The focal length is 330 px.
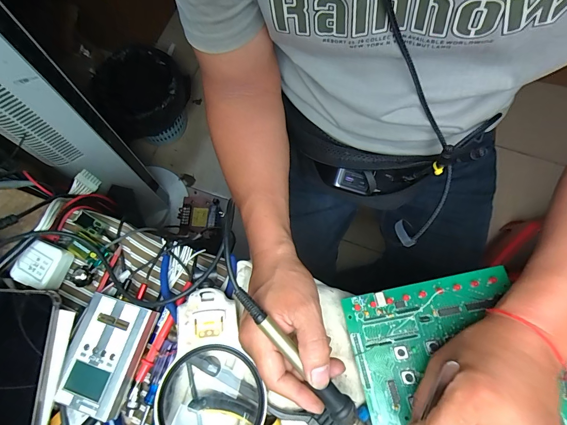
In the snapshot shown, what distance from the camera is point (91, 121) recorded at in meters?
0.607

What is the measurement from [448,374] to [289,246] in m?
0.164

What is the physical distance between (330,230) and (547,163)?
3.137ft

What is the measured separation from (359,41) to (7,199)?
0.446m

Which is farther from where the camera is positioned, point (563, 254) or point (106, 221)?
point (106, 221)

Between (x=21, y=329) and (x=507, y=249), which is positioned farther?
(x=507, y=249)

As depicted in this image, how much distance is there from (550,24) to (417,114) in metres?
0.128

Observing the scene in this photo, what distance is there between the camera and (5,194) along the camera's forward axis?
0.401 meters

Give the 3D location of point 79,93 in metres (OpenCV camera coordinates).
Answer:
(-0.361, -0.210, 0.572)

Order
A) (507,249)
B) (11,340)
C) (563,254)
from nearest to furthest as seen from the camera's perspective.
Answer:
(563,254)
(11,340)
(507,249)

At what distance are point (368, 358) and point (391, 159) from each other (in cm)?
22.5

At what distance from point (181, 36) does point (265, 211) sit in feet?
4.001

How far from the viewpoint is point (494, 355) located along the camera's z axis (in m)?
0.252

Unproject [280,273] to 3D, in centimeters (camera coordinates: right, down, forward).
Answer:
(-0.3, 5.6, 30.7)

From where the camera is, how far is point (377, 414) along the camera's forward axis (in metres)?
0.317

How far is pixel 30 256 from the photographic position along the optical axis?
1.140 ft

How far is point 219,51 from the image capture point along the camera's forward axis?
1.097 ft

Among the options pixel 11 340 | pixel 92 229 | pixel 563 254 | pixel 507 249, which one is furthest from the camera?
pixel 507 249

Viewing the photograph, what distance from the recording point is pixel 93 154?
68.8 centimetres

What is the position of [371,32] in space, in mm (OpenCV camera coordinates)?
(72, -150, 283)

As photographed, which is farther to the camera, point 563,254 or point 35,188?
point 35,188

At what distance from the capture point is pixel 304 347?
270 mm

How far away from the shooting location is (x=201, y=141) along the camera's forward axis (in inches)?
45.62
